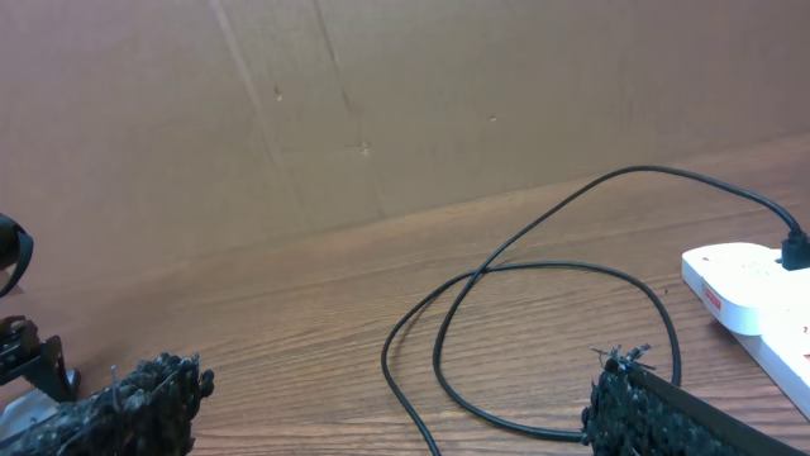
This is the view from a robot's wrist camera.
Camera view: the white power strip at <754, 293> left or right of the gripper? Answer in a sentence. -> To line up with the white power strip at <754, 293>, the gripper must shift right.
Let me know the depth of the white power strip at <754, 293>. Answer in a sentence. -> Looking through the camera, the white power strip at <754, 293> is about 26 cm away.
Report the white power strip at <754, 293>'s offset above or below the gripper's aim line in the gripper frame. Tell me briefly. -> It's 8 cm down.
